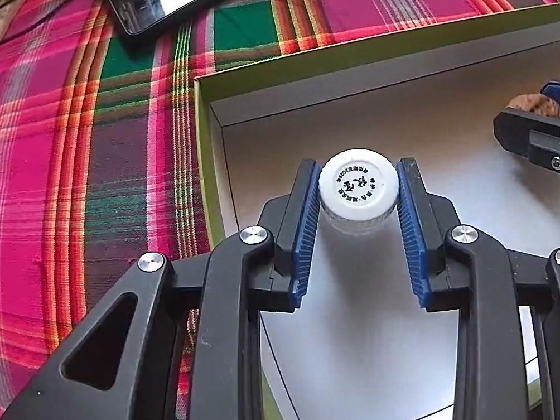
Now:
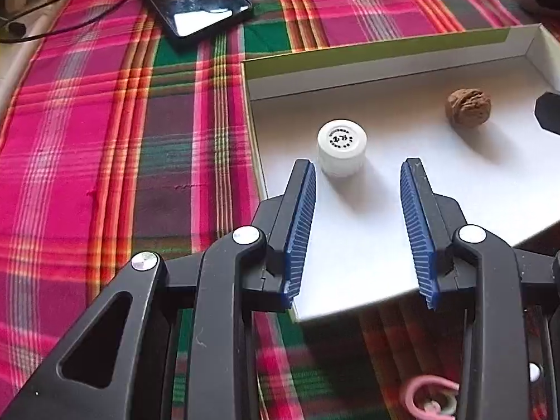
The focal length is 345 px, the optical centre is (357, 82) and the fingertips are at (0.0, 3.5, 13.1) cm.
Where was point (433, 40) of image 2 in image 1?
[472, 25]
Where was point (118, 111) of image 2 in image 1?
[60, 145]
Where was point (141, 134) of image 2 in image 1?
[86, 179]
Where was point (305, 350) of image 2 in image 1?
out of view
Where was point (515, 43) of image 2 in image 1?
out of view
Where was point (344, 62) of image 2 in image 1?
[352, 64]
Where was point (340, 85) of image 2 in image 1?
[350, 93]
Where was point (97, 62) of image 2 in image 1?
[41, 76]
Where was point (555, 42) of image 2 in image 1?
out of view
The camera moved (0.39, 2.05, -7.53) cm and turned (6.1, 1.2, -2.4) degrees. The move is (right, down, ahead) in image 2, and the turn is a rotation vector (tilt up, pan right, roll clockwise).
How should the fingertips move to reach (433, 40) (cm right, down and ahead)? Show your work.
In image 1: (472, 25)
Lens distortion: too large to triangulate
Depth ≈ 23.6 cm
Right of the camera = (x − centre x) × depth ÷ focal length = (433 − 357) × 23.6 ÷ 345 = 5.2 cm
Down from the camera = (y − centre y) × depth ÷ focal length = (40 − 82) × 23.6 ÷ 345 = -2.9 cm
From the fingertips = (right, down, depth) − fingertips = (5.2, -2.9, 23.6) − (0.0, 3.5, 13.1) = (5.2, -6.4, 10.5) cm
Between the fingers? no
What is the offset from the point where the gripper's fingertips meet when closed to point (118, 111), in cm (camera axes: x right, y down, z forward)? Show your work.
In image 1: (60, 145)
Lens distortion: too large to triangulate
Depth ≈ 19.9 cm
Right of the camera ≈ -16.8 cm
Down from the camera ≈ 2.0 cm
From the fingertips = (right, down, depth) − fingertips = (-16.8, 2.0, 19.9) − (0.0, 3.5, 13.1) = (-16.8, -1.5, 6.8) cm
Between the fingers? no
